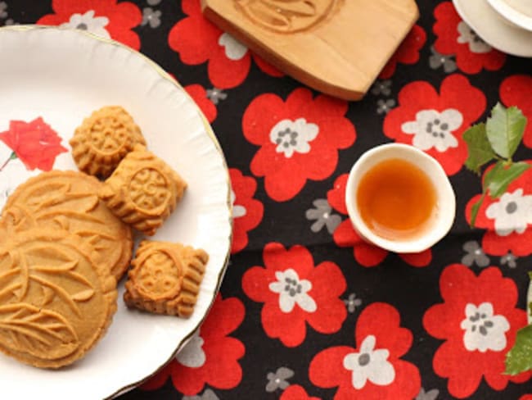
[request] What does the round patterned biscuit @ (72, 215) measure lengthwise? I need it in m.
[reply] 0.063 metres
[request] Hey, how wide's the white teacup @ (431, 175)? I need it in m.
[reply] 0.060 metres
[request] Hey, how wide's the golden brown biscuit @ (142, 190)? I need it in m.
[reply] 0.043 metres
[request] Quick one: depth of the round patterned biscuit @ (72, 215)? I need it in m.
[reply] 0.550 metres
